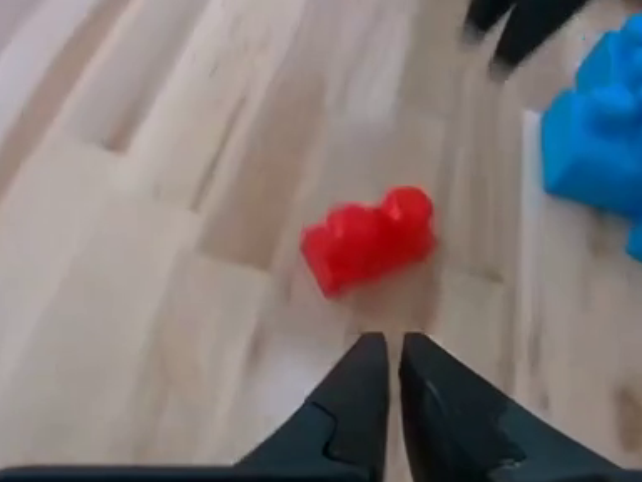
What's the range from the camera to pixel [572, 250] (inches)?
12.3 inches
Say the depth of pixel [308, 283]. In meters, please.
0.272 meters
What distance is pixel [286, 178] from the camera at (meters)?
0.303 meters
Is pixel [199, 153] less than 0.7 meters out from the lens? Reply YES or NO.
YES
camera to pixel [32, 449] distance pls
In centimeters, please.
21.4 centimeters
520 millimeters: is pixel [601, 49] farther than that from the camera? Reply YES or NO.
NO
